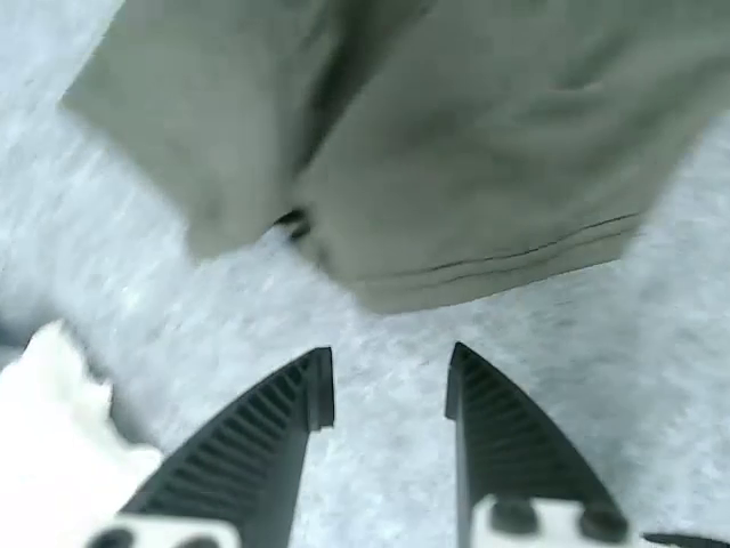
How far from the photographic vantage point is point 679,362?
22.5cm

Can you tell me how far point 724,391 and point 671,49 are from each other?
0.484 feet

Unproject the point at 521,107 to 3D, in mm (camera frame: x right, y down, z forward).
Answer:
(64, -61, 197)

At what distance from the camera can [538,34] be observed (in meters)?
0.189

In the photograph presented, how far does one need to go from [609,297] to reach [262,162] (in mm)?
154

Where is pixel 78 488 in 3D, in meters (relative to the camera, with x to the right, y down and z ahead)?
(-0.127, 0.101, 0.240)

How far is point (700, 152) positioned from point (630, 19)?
2.20 inches

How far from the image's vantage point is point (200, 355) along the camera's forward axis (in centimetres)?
24.5

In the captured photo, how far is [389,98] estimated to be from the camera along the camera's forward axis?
0.201m

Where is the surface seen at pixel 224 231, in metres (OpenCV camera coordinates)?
(-0.056, -0.016, 0.221)

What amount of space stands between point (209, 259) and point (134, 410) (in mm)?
93

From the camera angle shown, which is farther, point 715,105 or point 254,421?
point 715,105

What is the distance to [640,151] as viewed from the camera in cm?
19.6

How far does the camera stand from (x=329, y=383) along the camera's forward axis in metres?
0.126

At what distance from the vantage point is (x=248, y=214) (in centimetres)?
21.7

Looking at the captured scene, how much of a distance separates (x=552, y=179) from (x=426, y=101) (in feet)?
0.190

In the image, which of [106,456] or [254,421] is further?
[106,456]

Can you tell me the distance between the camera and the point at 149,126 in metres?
0.209

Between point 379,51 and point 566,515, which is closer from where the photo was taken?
point 566,515

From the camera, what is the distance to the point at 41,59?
0.672 ft

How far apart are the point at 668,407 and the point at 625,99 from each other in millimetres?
137
